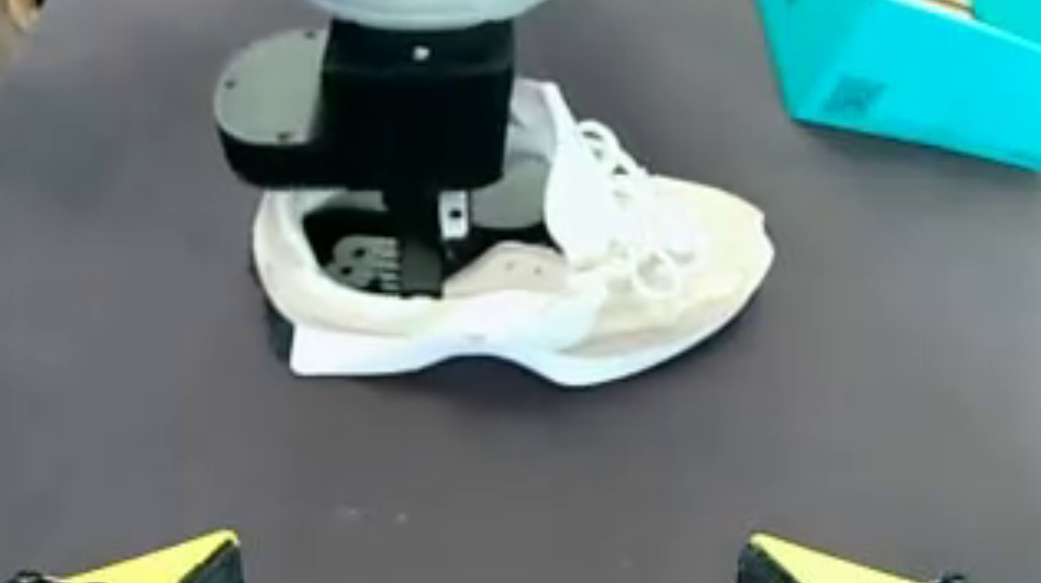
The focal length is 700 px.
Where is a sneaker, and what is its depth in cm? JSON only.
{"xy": [614, 268], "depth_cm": 32.8}
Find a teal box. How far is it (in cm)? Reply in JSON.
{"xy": [1009, 80], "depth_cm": 41.0}
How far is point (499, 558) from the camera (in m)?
0.35
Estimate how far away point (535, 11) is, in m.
0.52
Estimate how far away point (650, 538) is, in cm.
35.9
